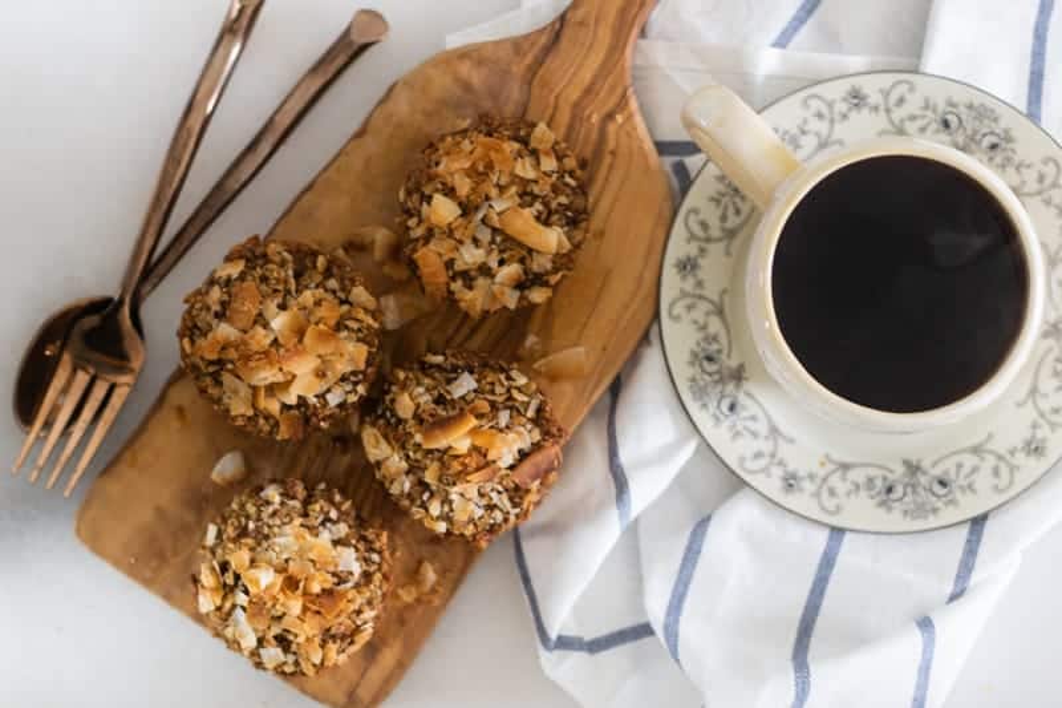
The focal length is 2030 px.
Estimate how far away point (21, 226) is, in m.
0.670
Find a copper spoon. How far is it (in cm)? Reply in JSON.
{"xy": [205, 213], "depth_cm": 64.8}
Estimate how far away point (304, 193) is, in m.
0.646
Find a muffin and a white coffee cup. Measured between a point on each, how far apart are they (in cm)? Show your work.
Muffin: pixel (282, 338), depth ≈ 60.3 cm
White coffee cup: pixel (778, 202), depth ≈ 57.9 cm
Difference in the image plane ≈ 15.0 cm
Depth difference = 60.3 - 57.9 = 2.4 cm
Straight-line distance = √(difference in the image plane² + depth difference²) = √(15.0² + 2.4²) = 15.2 cm
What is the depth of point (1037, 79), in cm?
64.3
